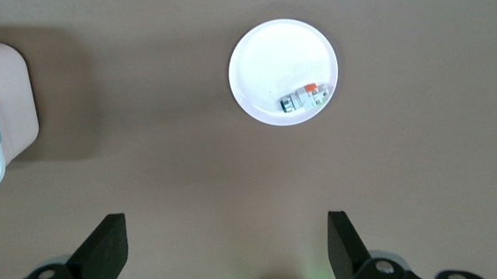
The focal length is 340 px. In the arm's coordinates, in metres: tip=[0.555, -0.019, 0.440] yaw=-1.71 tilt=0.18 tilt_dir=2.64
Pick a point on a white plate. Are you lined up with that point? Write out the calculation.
White plate: pixel (270, 63)
Where the gripper would land: (257, 57)
Offset right in the picture: about 0.023 m
Offset up in the picture: about -0.010 m
Picture right, in the arm's axes = (cos(yaw), sin(yaw)) = (cos(-1.71), sin(-1.71)) = (-0.139, -0.990)
Picture up, in the arm's axes = (-sin(yaw), cos(yaw)) = (0.990, -0.139)
Move = offset right * picture right + offset up * picture up = 0.023 * (-0.139, -0.990) + (-0.010) * (0.990, -0.139) = (-0.013, -0.021) m
Goal = tip + move = (0.555, -0.019) + (-0.013, -0.021) = (0.542, -0.040) m
Length of the move = sqrt((-0.013)^2 + (-0.021)^2) = 0.025 m
Lined up (within 0.02 m)? 0.025 >= 0.02, so no
